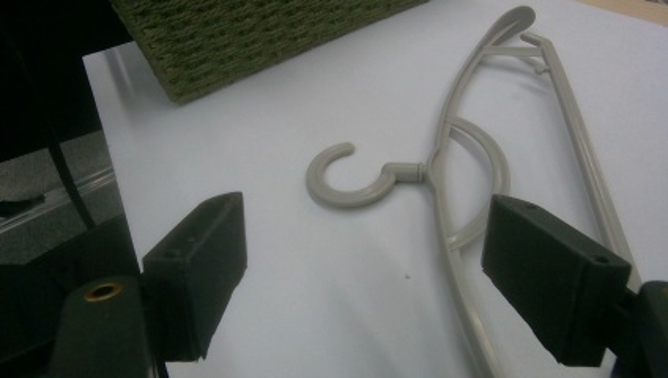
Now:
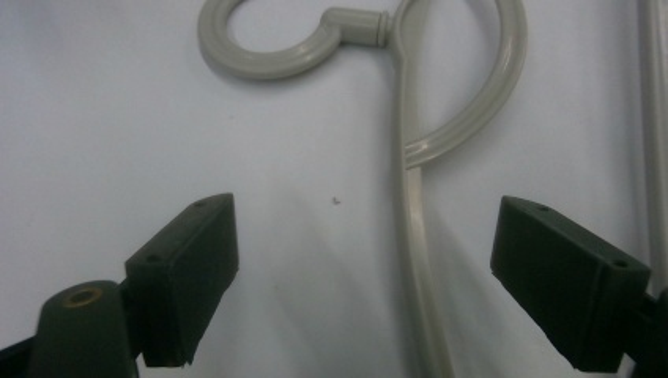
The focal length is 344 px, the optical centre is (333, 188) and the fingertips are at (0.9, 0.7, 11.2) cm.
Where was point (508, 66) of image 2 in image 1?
[501, 183]
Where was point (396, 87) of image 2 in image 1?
[434, 203]
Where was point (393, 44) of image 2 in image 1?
[428, 180]
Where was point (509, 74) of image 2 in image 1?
[503, 188]
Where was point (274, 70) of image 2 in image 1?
[356, 201]
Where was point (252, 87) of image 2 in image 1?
[342, 212]
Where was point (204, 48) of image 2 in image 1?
[310, 189]
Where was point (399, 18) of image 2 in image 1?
[429, 164]
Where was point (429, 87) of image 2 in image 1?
[455, 203]
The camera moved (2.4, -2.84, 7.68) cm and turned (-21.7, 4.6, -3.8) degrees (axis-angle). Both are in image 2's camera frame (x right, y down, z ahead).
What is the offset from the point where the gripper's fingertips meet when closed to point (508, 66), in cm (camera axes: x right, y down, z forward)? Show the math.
Match in image 1: (501, 183)
Lens distortion: small
Without the rotation = (501, 183) rotated by (21.7, -4.6, 3.8) degrees = (483, 59)
Parallax in x = 483 − 508 = -25 px
Pixels from centre = 483 − 333 = 150 px
Depth = (focal length × move right − pixels from centre × move ahead) ÷ parallax = (344 × 2.4 − 150 × 7.68) ÷ (-25) = (825.6 − 1152) ÷ (-25) = -326.4 ÷ (-25) = 13.1 cm
Right of the camera = (x − centre x) × depth ÷ focal length = (508 − 333) × 13.1 ÷ 344 = 6.7 cm
Down from the camera = (y − centre y) × depth ÷ focal length = (66 − 188) × 13.1 ÷ 344 = -4.6 cm
From the fingertips = (right, down, depth) − fingertips = (6.7, -4.6, 13.1) − (0.9, 0.7, 11.2) = (5.8, -5.3, 1.9) cm
If I closed now, would that point be between the fingertips? no
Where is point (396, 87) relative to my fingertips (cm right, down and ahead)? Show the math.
Match in image 1: (434, 203)
Lens distortion: small
Without the rotation = (434, 203) rotated by (21.7, -4.6, 3.8) degrees = (412, 76)
Parallax in x = 412 − 396 = 16 px
Pixels from centre = 412 − 333 = 79 px
Depth = (focal length × move right − pixels from centre × move ahead) ÷ parallax = (344 × 2.4 − 79 × 7.68) ÷ 16 = (825.6 − 606.72) ÷ 16 = 218.88 ÷ 16 = 13.7 cm
Right of the camera = (x − centre x) × depth ÷ focal length = (396 − 333) × 13.7 ÷ 344 = 2.5 cm
Down from the camera = (y − centre y) × depth ÷ focal length = (87 − 188) × 13.7 ÷ 344 = -4.0 cm
From the fingertips = (right, down, depth) − fingertips = (2.5, -4.0, 13.7) − (0.9, 0.7, 11.2) = (1.6, -4.7, 2.5) cm
If I closed now, would that point be between the fingertips? no
